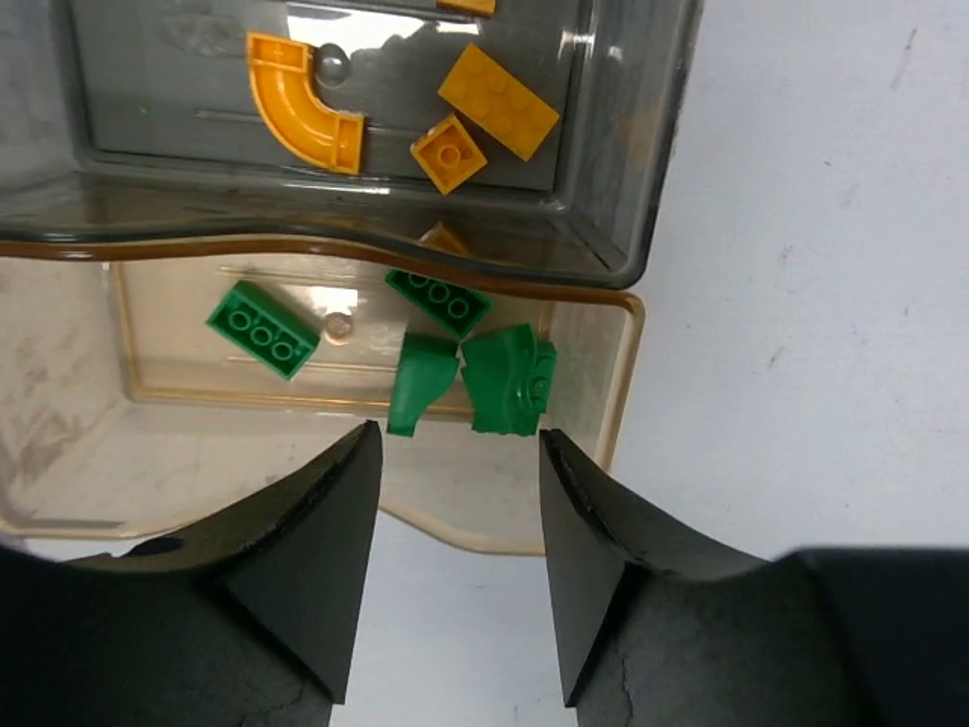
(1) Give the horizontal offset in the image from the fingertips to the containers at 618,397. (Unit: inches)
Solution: Just about 1.6 inches right.
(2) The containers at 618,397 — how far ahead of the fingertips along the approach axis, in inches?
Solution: 0.4 inches ahead.
